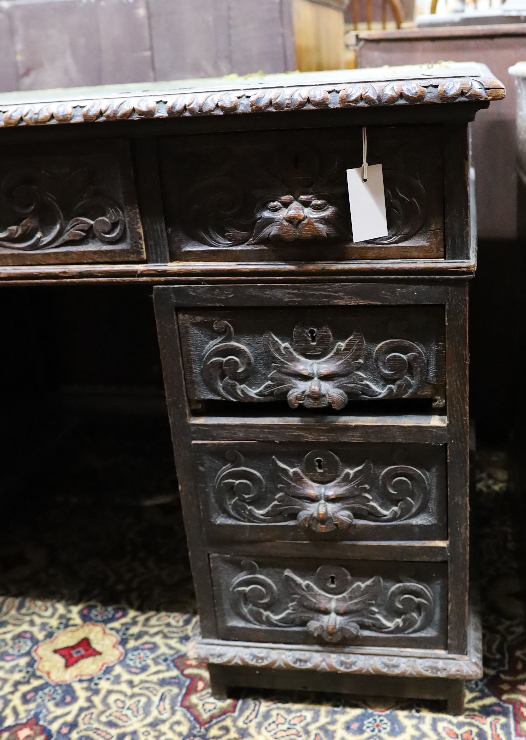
Compute the depth of the white paper price tag seen at (x=367, y=203) in camera coordinates.
a. 4.1 ft b. 2.3 ft
=> a
Compute the depth of the carved lion mask seen at (x=297, y=219) in camera coordinates.
a. 4.1 ft b. 7.2 ft
=> a
Compute the depth of the frieze drawer seen at (x=300, y=194) in camera coordinates.
a. 2.4 ft b. 4.1 ft
=> b
Compute the depth of the string tied to tag seen at (x=364, y=154) in camera coordinates.
a. 2.3 ft b. 1.3 ft c. 4.0 ft
=> c
